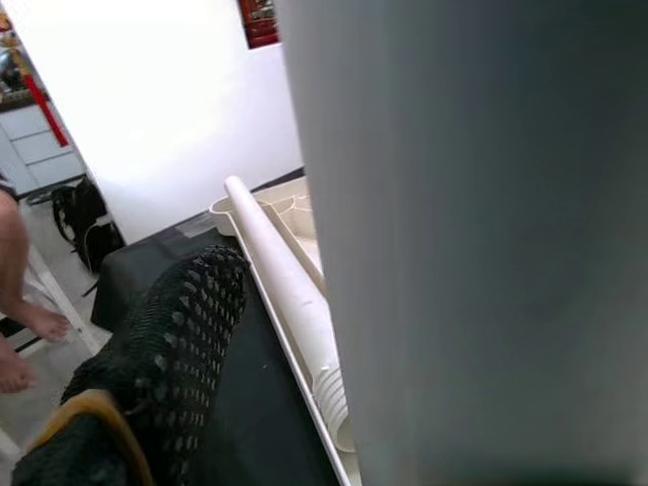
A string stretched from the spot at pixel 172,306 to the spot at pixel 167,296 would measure 0.3 centimeters.
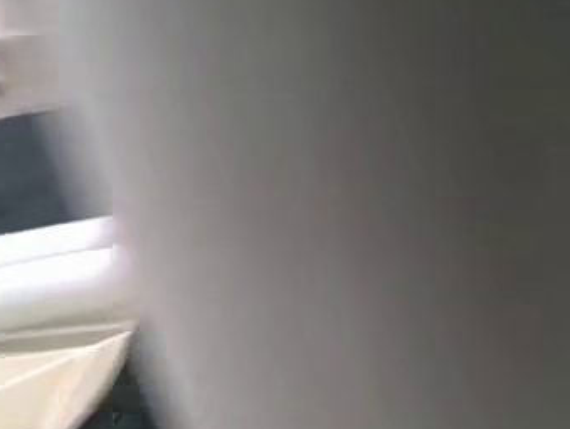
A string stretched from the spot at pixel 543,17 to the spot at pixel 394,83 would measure 1.0 centimeters.
